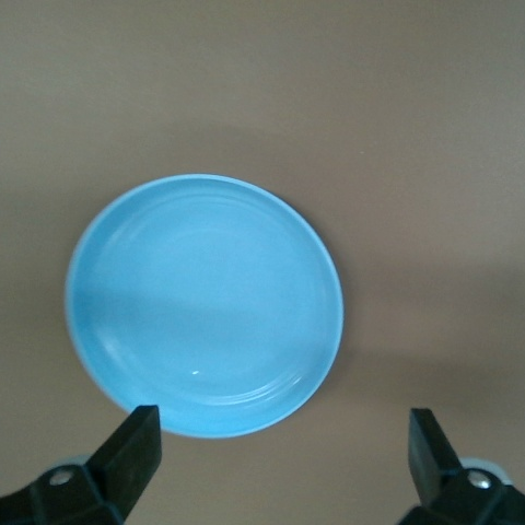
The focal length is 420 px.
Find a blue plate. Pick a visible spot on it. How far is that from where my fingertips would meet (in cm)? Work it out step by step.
Where the fingertips would meet: pixel (288, 418), depth ~ 16.4 cm
Blue plate: pixel (206, 298), depth ~ 32.3 cm
Ahead = object depth - fingertip depth = 32.3 - 16.4 = 15.9 cm
Right of the fingertips ~ -7.4 cm
Down from the fingertips ~ -3.4 cm
Total distance = sqrt(ahead**2 + right**2 + down**2) = sqrt(15.9**2 + (-7.4)**2 + (-3.4)**2) = 17.9 cm
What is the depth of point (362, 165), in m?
0.305
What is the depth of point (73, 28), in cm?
28.9
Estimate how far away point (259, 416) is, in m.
0.335
